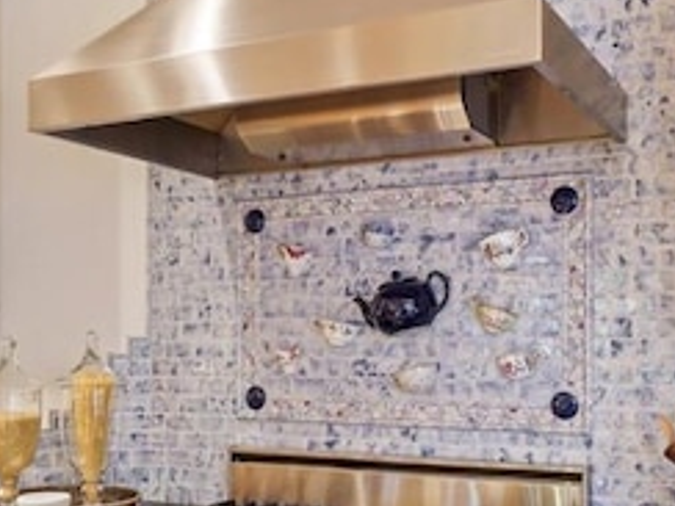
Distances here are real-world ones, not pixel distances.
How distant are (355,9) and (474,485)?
3.26 feet

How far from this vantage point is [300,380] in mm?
2099

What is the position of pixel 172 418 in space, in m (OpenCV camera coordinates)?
(-0.41, 0.42, 2.24)

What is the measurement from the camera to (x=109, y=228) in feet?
7.63

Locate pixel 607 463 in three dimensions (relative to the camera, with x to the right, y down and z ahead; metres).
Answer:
(0.54, 0.43, 1.73)

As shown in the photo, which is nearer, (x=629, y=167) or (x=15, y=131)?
(x=629, y=167)

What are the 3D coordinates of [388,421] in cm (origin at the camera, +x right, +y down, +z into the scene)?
(12, 38, 199)

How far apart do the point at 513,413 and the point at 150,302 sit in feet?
3.24

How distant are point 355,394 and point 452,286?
0.34 m

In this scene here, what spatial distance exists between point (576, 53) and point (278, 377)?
3.51ft

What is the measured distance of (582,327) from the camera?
5.85 ft

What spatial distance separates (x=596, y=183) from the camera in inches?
70.9

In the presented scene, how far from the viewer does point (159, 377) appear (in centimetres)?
227

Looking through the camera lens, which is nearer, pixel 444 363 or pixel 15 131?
pixel 444 363

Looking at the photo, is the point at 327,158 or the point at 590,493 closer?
the point at 590,493

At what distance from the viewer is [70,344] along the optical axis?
2264 mm

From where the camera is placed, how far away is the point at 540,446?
1.81 metres

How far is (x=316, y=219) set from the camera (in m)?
2.11

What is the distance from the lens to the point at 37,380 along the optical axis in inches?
87.5

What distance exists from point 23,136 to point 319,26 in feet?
3.74

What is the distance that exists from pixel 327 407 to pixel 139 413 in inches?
20.5
